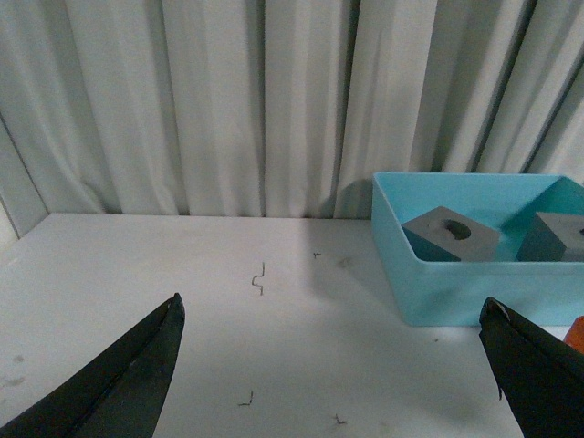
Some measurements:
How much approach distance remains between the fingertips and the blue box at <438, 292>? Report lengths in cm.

22.9 centimetres.

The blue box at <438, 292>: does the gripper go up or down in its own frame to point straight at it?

Down.

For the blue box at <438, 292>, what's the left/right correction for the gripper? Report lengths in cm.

15.2 centimetres to the right.

